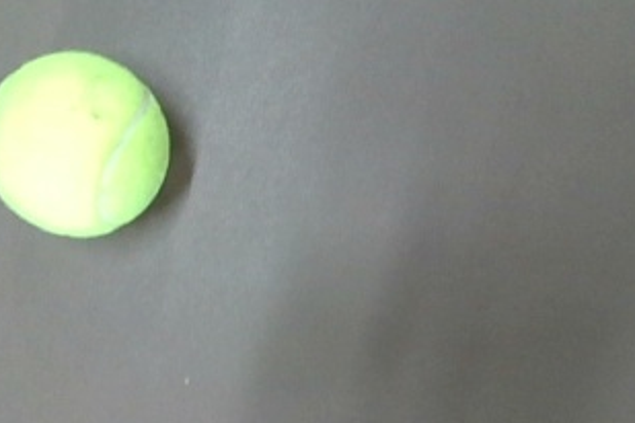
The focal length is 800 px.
Width of the tennis ball at (x=72, y=132) greater than 3 cm?
Answer: yes
